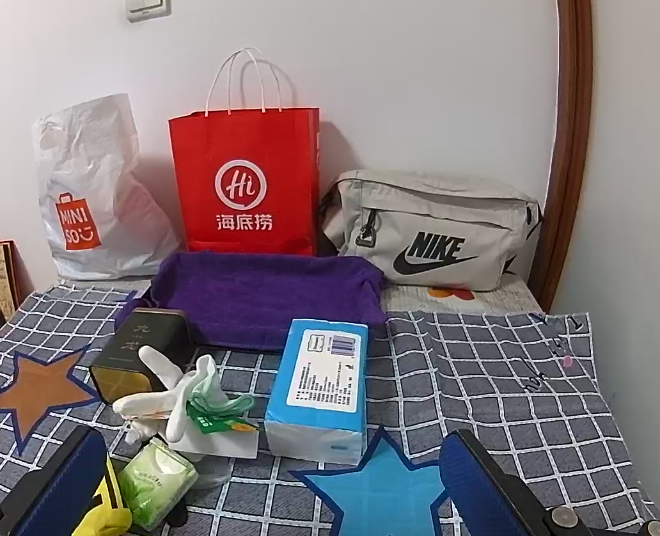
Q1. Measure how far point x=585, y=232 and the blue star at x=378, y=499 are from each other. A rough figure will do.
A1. Roughly 638 millimeters in a straight line.

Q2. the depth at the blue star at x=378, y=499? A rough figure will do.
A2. The depth is 304 millimeters.

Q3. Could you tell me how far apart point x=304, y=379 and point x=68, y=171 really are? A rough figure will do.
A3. Around 493 millimeters.

